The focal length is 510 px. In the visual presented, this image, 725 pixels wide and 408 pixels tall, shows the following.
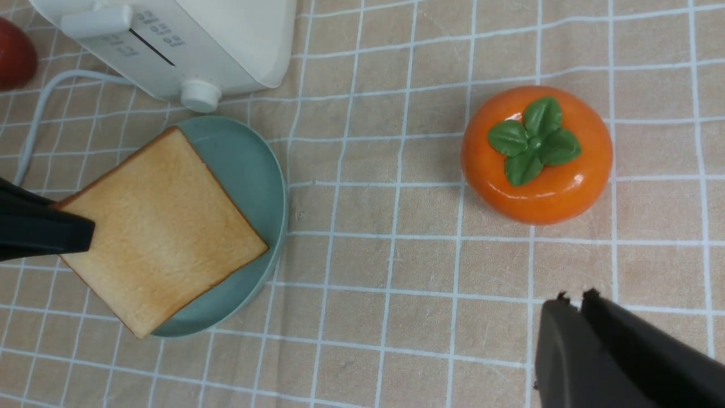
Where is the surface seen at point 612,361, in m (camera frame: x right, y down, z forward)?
(0.040, 0.025, 0.087)

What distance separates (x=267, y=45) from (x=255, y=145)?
78 mm

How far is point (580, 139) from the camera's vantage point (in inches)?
11.39

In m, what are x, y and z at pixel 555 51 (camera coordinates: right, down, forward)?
(0.130, -0.116, 0.368)

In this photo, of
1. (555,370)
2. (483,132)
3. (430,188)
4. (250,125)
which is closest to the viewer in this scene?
(555,370)

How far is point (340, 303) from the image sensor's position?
0.38 meters

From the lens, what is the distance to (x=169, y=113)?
48.9cm

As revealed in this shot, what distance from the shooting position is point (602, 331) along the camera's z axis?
94 millimetres

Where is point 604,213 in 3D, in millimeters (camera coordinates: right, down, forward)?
(146, 0, 326)

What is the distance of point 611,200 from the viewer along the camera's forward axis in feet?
1.07

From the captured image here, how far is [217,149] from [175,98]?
0.203ft

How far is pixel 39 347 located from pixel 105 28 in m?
0.32

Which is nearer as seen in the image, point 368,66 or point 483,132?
point 483,132

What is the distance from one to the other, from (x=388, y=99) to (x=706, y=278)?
9.81 inches

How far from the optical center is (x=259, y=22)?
0.38 m

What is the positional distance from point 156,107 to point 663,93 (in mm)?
430

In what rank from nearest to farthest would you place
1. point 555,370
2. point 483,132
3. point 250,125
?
point 555,370 → point 483,132 → point 250,125

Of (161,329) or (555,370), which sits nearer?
(555,370)

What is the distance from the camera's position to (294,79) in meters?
0.46

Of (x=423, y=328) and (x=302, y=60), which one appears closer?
(x=423, y=328)

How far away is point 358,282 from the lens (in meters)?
0.38

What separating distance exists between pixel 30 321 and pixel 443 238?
40.9 centimetres

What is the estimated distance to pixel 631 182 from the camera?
1.066ft
